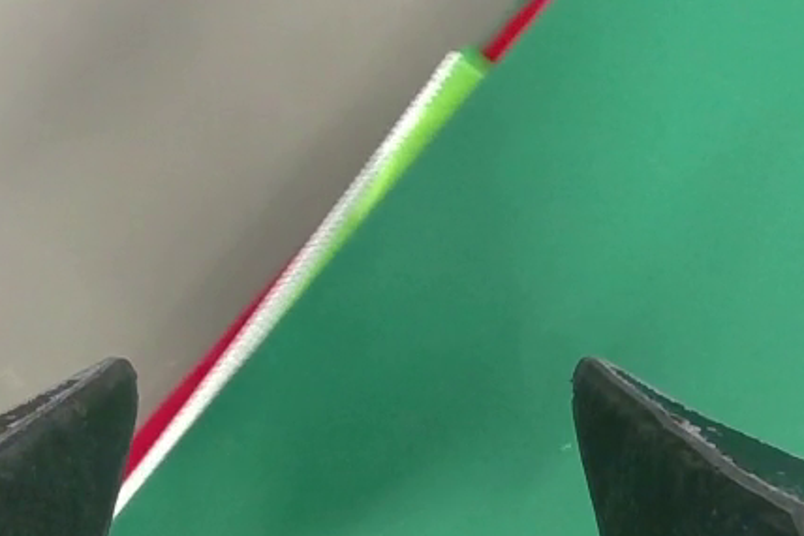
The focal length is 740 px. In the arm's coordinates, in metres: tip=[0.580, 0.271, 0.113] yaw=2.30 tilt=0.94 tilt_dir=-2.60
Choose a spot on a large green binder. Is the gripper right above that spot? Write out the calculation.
Large green binder: at (701, 185)
Going straight down, the gripper lands at: (327, 371)
Error right in the image ~ 0.091 m
Error up in the image ~ 0.046 m
Image right, in the arm's axes = (cos(yaw), sin(yaw)) = (cos(2.30), sin(2.30)) = (-0.666, 0.746)
Image up, in the arm's axes = (-sin(yaw), cos(yaw)) = (-0.746, -0.666)
Move = error right * image right + error up * image up = 0.091 * (-0.666, 0.746) + 0.046 * (-0.746, -0.666) = (-0.095, 0.037) m
New position = tip + move = (0.580, 0.271) + (-0.095, 0.037) = (0.485, 0.308) m
Distance to move = sqrt((-0.095)**2 + 0.037**2) = 0.102 m
Lined up (within 0.02 m)? 0.102 >= 0.02, so no
